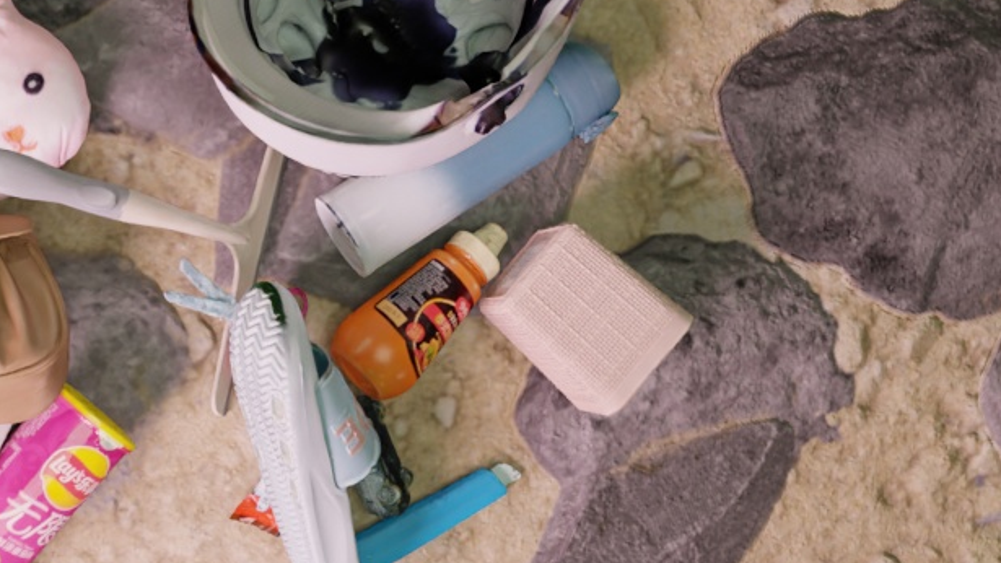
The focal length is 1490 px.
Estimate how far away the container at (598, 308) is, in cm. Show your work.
Edges: (512, 257), (651, 375)
Real size across the line of sight ≈ 12.8 cm
Size in the image = √((651 − 512)² + (375 − 257)²) = 182 px
Depth = focal length × real size ÷ size in the image = 1490 × 12.8 ÷ 182 = 104.8 cm
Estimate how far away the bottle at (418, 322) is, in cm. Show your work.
Edges: (349, 382), (502, 228)
Real size across the line of sight ≈ 15.2 cm
Size in the image = √((502 − 349)² + (382 − 228)²) = 217 px
Depth = focal length × real size ÷ size in the image = 1490 × 15.2 ÷ 217 = 104.4 cm
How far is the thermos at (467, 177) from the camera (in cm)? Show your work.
Edges: (333, 243), (613, 69)
Real size across the line of sight ≈ 22.7 cm
Size in the image = √((613 − 333)² + (243 − 69)²) = 330 px
Depth = focal length × real size ÷ size in the image = 1490 × 22.7 ÷ 330 = 102.5 cm
